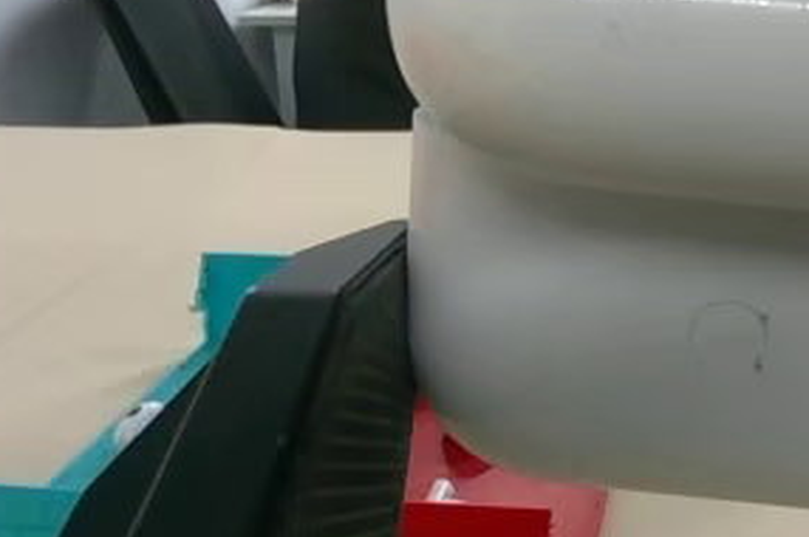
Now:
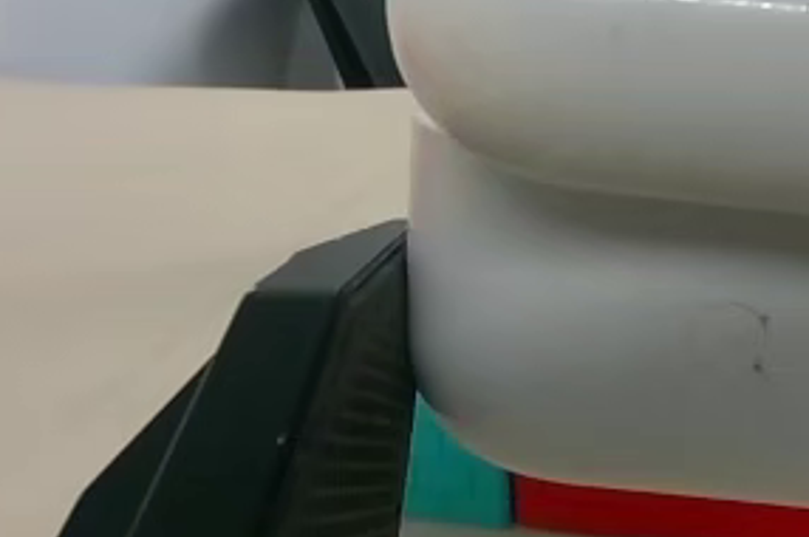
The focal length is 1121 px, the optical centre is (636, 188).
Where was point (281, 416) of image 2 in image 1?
on the gripper
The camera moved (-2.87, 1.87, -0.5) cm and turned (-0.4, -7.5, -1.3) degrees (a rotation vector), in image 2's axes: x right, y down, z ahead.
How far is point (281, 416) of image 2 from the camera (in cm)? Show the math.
Same point in image 1: it moves with the camera, so can't triangulate
Depth ≈ 6.6 cm
